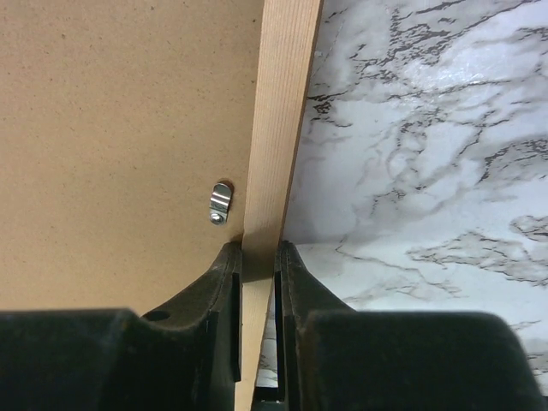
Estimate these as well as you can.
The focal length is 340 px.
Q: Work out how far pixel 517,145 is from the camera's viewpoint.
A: Roughly 11.5 cm
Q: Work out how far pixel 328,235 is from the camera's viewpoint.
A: Roughly 15.1 cm
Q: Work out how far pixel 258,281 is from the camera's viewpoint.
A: Roughly 15.1 cm
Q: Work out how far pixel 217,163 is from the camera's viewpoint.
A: Roughly 13.5 cm
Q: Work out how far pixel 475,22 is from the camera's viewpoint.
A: Roughly 9.8 cm
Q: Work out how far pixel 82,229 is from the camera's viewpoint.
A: Roughly 16.7 cm
